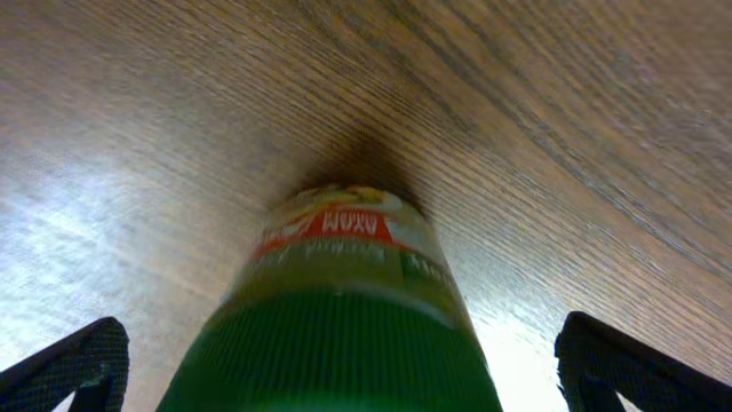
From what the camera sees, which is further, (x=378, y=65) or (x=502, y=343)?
(x=502, y=343)

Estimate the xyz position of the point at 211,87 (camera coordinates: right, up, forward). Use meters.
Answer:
(-0.047, 0.036, 0.110)

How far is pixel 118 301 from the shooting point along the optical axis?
140mm

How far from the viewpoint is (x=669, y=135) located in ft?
0.38

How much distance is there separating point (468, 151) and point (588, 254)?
60 millimetres

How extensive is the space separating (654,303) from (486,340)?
0.06m

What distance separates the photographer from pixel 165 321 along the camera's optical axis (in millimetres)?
144

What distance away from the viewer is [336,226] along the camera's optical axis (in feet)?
0.29

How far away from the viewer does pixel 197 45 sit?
0.10 meters

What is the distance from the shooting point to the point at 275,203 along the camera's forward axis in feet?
0.41

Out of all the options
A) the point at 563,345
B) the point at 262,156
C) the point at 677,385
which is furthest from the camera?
the point at 262,156

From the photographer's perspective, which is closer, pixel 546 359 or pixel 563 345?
pixel 563 345

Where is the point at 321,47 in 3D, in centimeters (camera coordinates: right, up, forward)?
(-1.3, 4.5, 10.6)

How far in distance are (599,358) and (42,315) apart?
188 millimetres

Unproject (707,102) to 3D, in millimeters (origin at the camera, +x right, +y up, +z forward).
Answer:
(103, 32, 111)

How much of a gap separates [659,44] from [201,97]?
0.13m

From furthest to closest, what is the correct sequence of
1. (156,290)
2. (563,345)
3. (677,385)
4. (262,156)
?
(156,290), (262,156), (563,345), (677,385)

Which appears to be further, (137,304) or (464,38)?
(137,304)

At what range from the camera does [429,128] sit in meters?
0.12

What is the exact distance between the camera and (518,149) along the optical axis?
11.7cm

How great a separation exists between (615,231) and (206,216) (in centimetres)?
14.1

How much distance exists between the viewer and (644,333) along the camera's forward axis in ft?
0.48

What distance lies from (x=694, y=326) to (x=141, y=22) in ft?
0.72
